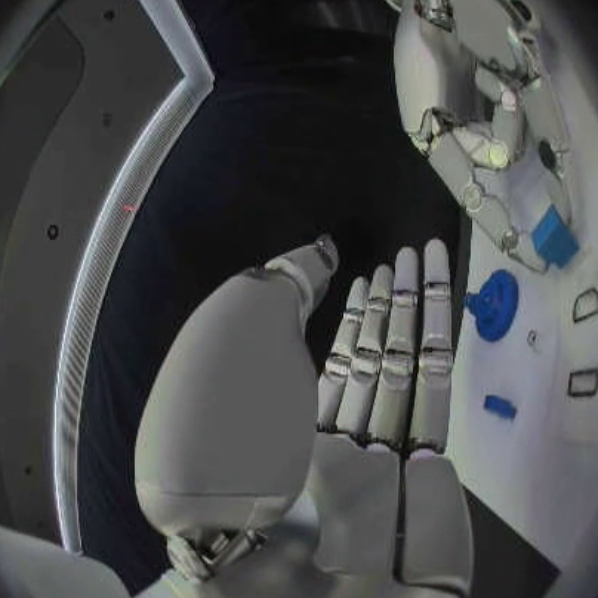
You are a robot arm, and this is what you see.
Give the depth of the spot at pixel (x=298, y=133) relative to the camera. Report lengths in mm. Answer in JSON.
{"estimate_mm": 805}

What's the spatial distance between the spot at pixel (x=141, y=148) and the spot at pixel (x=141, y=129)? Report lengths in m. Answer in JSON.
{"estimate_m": 0.135}

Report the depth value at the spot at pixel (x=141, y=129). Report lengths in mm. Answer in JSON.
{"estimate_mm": 919}

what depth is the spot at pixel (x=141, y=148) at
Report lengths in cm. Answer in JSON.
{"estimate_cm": 92.9}

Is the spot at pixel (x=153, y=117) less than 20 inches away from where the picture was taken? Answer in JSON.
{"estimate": false}

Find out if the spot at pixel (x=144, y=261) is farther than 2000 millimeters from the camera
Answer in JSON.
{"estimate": false}

